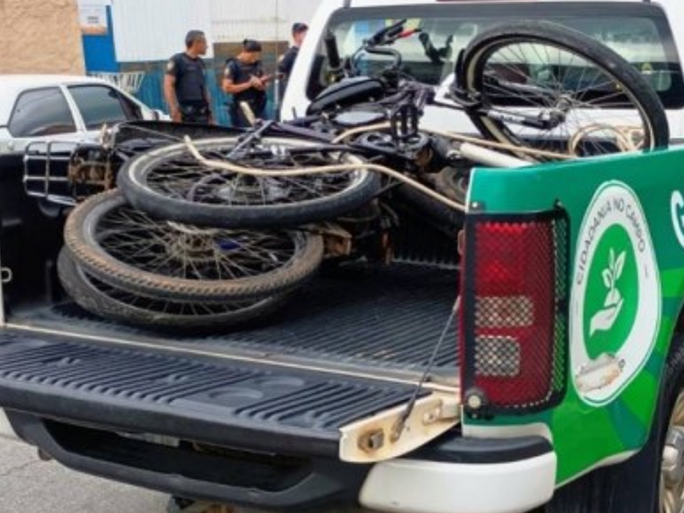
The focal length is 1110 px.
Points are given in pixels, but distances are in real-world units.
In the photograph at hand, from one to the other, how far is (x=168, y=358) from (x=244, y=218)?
0.48 meters

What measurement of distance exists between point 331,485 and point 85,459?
83 centimetres

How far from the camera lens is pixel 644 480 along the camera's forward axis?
3414 millimetres

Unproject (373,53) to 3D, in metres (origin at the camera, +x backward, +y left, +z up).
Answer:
(-5.06, -0.15, 0.93)

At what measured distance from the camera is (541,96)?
184 inches

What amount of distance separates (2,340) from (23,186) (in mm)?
620

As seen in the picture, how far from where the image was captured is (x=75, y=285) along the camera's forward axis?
146 inches

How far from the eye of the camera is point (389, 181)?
3978 mm

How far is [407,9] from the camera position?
4.99 m

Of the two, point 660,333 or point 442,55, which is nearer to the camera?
point 660,333

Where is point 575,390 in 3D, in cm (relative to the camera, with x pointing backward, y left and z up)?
(-290, -61, -35)

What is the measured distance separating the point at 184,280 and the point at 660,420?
1.55 meters

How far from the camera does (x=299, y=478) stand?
9.32 ft

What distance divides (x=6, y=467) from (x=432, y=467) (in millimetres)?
2908

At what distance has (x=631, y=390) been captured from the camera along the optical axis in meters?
3.19

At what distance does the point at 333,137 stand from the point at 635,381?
1.50 metres

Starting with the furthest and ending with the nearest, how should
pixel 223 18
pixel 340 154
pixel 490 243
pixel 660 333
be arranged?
pixel 223 18
pixel 340 154
pixel 660 333
pixel 490 243

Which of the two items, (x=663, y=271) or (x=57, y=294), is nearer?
(x=663, y=271)

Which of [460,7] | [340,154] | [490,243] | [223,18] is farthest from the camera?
[223,18]

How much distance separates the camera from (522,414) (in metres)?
2.77

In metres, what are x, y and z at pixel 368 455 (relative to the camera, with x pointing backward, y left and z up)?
(-2.63, -0.06, -0.47)

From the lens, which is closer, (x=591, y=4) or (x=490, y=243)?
(x=490, y=243)

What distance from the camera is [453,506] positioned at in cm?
272
